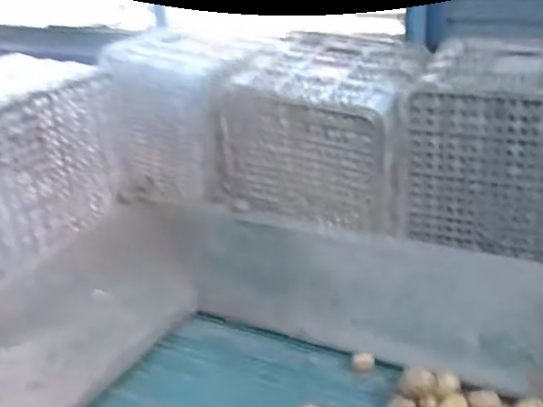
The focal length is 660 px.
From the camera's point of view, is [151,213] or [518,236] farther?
[151,213]

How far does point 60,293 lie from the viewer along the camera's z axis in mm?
1180

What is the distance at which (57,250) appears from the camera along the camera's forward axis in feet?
4.448

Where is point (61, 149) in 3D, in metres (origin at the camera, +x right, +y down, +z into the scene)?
(-0.410, -0.106, 1.304)

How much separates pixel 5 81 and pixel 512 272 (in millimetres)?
1046

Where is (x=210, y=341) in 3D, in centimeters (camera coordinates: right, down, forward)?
(-11.3, 25.7, 122.7)

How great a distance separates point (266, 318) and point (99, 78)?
2.002 feet

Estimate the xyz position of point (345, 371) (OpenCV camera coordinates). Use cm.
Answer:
(12.8, 29.1, 112.7)

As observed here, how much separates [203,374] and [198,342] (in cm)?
8.5

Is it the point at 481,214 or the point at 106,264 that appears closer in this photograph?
the point at 481,214

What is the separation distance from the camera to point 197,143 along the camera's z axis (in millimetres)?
1335

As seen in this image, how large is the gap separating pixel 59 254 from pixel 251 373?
1.602ft

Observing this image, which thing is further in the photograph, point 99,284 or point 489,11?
point 489,11

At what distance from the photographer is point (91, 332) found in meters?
1.157

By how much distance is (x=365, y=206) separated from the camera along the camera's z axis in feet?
4.010

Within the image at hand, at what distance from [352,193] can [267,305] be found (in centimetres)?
34.0

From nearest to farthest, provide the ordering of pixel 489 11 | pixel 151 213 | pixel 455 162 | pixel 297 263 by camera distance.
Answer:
pixel 455 162
pixel 297 263
pixel 151 213
pixel 489 11

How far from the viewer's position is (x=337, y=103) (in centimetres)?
114.6

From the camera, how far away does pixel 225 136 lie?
1302 millimetres

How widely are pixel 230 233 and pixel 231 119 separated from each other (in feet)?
0.844

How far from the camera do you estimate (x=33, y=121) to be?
123.8 cm

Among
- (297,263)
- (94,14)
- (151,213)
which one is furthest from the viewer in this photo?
(94,14)

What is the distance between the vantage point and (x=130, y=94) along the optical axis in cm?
136.6
